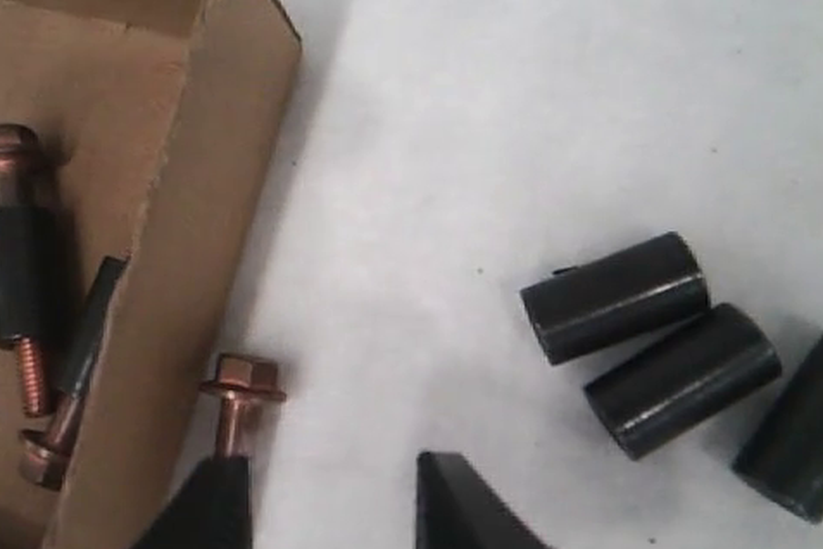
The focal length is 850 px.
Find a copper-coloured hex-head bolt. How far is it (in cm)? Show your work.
Pixel: (244, 384)
Edge pixels: (221, 407), (285, 394)
Size in the image = √((285 - 221)² + (407 - 394)²) = 65 px
Real size ≈ 1.5 cm
Distance from the camera = focal length × real size / size in the image = 850 × 1.5 / 65 = 19.6 cm
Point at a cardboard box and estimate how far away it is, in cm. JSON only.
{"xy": [121, 33], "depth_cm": 23.2}
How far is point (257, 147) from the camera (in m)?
0.205
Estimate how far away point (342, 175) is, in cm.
21.1
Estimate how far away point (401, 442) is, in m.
0.197
